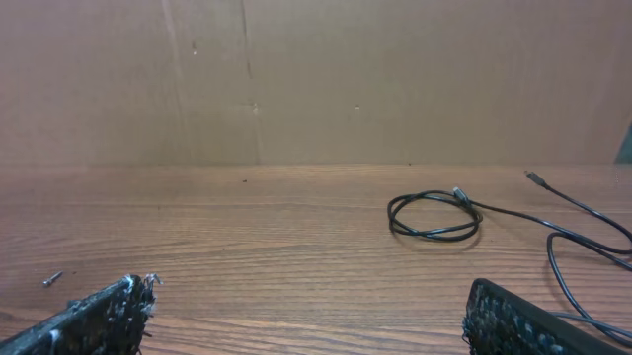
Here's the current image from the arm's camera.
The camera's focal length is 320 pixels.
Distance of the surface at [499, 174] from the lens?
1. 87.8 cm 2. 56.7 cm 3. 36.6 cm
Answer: 2
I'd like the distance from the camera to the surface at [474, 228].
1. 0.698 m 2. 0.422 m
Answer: 2
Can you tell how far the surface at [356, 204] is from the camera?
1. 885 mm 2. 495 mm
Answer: 2
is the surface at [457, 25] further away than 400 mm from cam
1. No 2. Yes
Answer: 2
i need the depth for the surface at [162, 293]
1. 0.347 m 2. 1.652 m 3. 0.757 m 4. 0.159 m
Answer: 1
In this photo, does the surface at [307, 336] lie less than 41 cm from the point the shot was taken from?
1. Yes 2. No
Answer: 1
